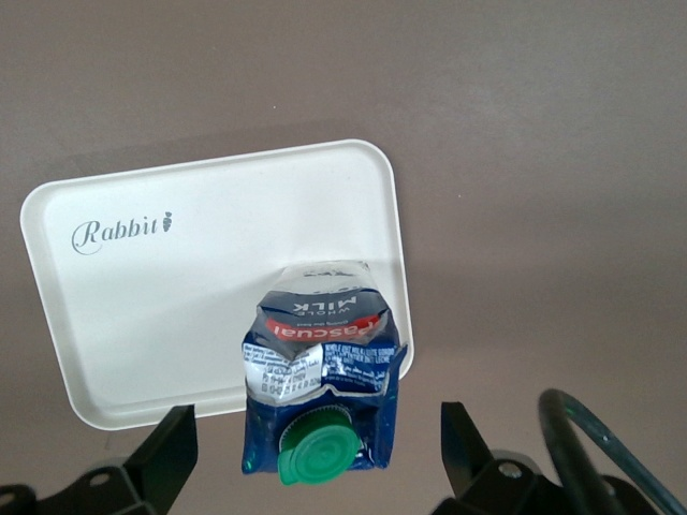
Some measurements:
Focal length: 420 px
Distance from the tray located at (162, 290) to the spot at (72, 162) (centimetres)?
roughly 12.6 cm
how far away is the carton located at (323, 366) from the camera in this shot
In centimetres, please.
roughly 16.2 cm
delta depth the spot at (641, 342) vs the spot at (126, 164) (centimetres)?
roughly 5.5 cm
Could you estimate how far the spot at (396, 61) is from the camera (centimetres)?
roughly 33.8 cm
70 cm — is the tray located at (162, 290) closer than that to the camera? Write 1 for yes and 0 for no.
1
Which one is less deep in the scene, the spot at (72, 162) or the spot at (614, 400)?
the spot at (72, 162)
